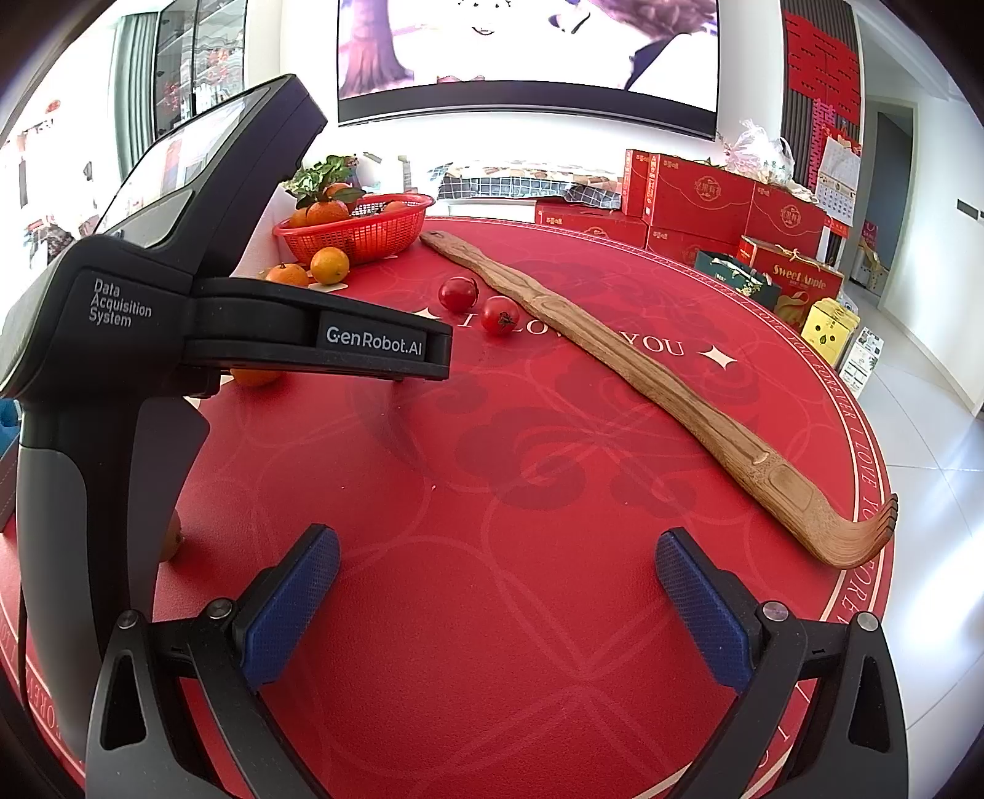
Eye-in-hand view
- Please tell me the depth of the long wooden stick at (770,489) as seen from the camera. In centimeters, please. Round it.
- 12 centimeters.
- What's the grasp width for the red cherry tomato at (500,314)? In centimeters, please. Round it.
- 2 centimeters.
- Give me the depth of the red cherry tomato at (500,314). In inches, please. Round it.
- 8 inches.
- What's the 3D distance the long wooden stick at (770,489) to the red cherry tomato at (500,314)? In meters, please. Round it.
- 0.16 meters.
